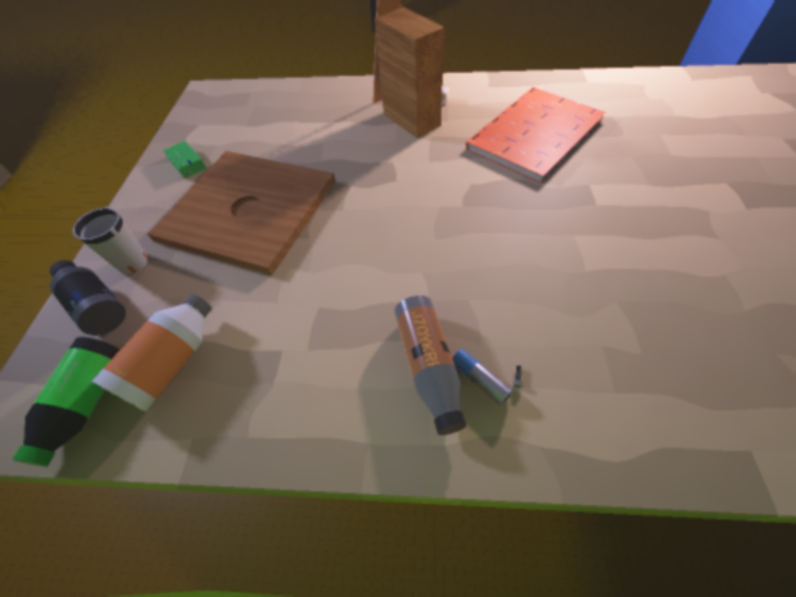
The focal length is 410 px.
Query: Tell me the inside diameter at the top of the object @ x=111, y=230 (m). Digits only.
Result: 0.053
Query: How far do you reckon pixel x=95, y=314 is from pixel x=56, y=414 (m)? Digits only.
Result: 0.126
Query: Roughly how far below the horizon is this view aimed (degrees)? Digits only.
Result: 55
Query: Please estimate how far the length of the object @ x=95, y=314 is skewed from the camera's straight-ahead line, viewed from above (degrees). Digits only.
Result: 44
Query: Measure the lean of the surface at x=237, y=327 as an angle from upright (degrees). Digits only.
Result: 90
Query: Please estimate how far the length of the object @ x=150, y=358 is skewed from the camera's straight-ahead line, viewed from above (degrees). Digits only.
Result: 30
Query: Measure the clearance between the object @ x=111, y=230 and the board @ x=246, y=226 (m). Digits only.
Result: 0.020
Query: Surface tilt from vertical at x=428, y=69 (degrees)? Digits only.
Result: 0
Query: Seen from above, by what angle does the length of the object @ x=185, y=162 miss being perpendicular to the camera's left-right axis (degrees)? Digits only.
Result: 35
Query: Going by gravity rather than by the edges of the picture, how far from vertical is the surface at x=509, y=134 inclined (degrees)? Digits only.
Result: 90
